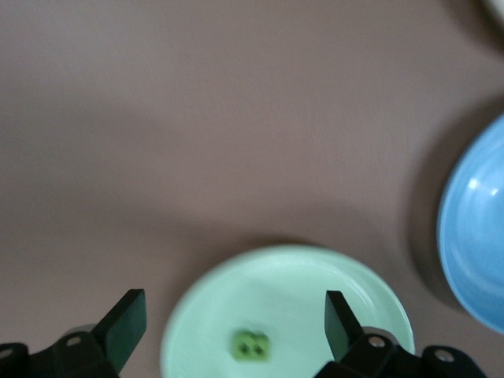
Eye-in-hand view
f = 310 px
Compute the lateral displacement of the pale green matte plate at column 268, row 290 from the center of the fingertips.
A) right 22 mm
B) left 22 mm
A) right 22 mm

Is the pale green matte plate beyond where the jaws end up after a 40 mm advance along their pointing direction?
A) No
B) Yes
B) Yes

